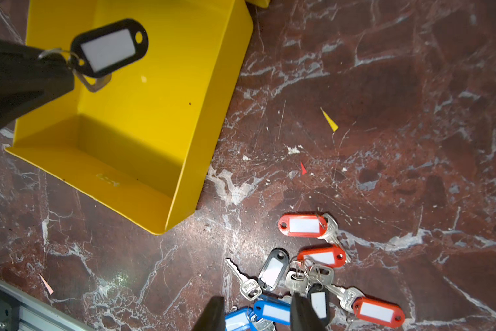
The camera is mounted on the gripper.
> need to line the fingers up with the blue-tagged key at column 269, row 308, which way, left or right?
right
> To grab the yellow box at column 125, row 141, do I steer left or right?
left
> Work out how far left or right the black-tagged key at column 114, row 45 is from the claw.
left 74 mm
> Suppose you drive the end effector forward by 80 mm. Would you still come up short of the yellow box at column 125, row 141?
yes
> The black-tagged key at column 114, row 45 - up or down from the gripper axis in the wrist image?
up
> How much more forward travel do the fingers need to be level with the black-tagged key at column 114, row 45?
66 mm
